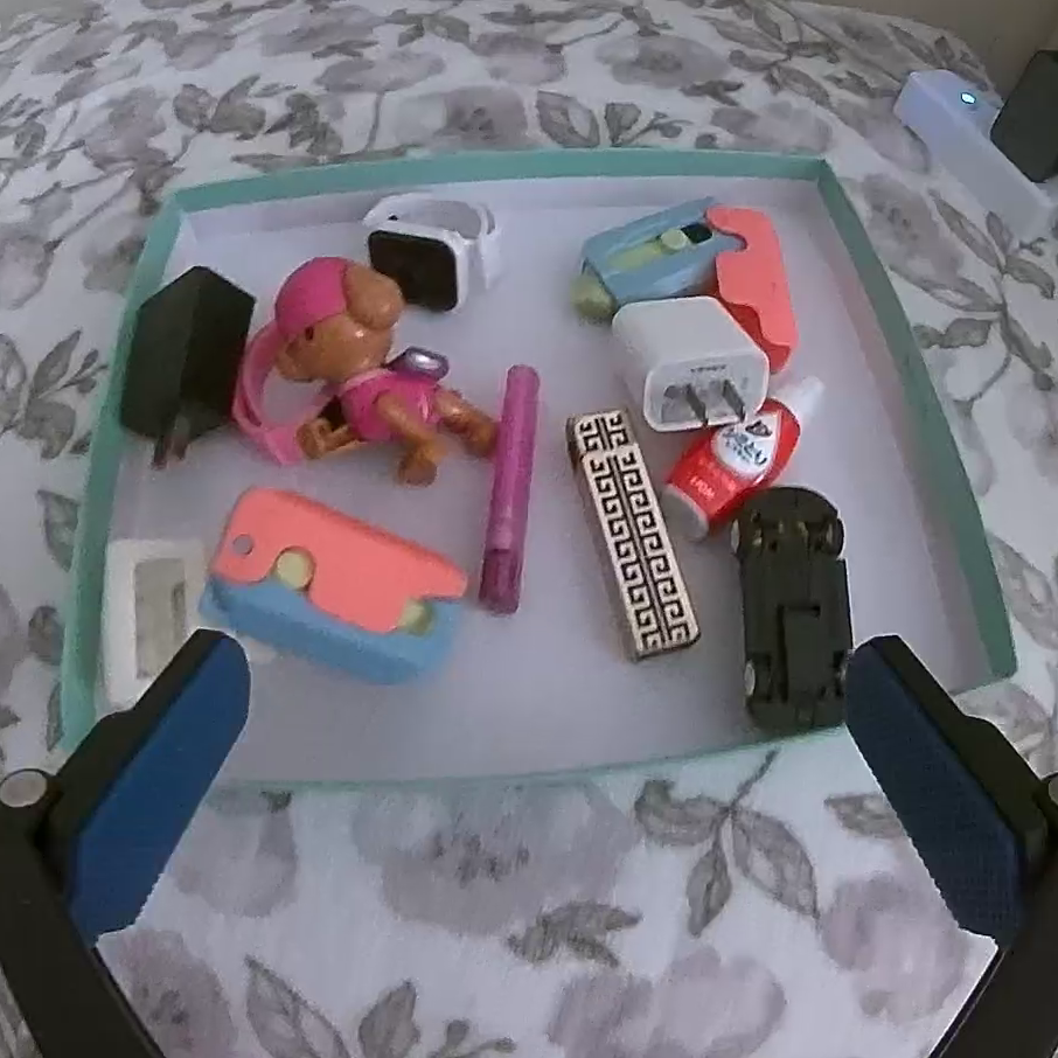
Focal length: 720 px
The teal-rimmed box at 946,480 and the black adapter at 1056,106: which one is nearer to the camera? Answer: Of the teal-rimmed box at 946,480 and the black adapter at 1056,106, the camera is closer to the teal-rimmed box.
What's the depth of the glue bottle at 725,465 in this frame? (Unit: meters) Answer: Seen from the camera, the glue bottle at 725,465 lies at a depth of 0.220 meters.
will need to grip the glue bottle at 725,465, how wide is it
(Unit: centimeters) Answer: Measured across, the glue bottle at 725,465 comes to 2.4 centimeters.
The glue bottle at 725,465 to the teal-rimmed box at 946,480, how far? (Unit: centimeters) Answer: The 3D distance between the glue bottle at 725,465 and the teal-rimmed box at 946,480 comes to 8.5 centimeters.
